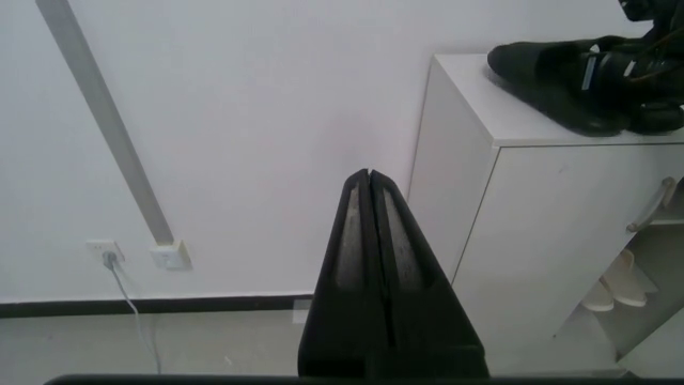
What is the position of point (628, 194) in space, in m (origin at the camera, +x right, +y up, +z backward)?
(0.317, 0.002, -0.377)

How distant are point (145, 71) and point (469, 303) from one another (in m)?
0.585

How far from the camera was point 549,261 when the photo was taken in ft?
1.482

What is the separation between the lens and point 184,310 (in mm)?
934

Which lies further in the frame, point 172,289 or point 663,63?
point 172,289

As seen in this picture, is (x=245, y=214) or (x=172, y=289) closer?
(x=245, y=214)

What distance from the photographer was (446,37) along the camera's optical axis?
1.679 feet

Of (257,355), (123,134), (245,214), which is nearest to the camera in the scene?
(123,134)

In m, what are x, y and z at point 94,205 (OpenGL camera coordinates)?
(-0.486, -0.019, -0.697)

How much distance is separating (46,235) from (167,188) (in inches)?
12.91

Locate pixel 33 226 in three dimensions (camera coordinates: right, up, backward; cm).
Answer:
(-63.7, -6.3, -73.1)

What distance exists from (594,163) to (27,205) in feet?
3.076

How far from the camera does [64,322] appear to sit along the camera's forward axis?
3.051ft

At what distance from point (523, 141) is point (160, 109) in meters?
0.524

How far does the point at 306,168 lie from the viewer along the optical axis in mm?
653

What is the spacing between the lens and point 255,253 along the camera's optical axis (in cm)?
80.7

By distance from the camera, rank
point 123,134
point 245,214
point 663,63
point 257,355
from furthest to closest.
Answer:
point 257,355
point 245,214
point 123,134
point 663,63

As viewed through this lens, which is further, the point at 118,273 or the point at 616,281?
the point at 118,273

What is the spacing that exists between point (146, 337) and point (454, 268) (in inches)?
32.68

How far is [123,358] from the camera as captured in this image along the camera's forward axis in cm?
86.6

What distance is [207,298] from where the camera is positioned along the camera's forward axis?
0.903 meters

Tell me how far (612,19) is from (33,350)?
1.386 meters

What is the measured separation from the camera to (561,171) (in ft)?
1.130
